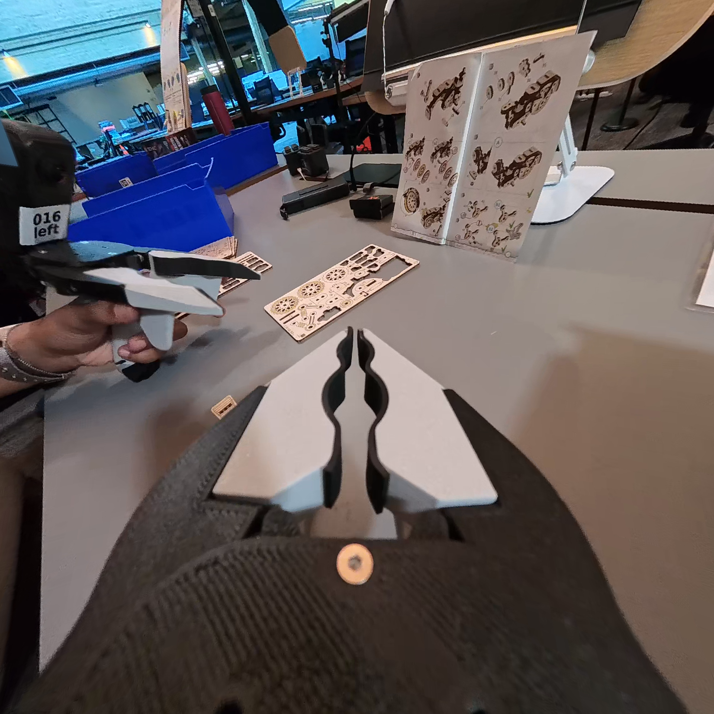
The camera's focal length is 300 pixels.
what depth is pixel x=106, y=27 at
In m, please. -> 4.342 m
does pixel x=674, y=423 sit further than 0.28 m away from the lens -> no
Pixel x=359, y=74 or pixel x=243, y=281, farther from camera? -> pixel x=359, y=74
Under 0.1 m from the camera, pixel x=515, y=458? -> yes
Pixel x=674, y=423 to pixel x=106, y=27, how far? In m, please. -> 7.423 m
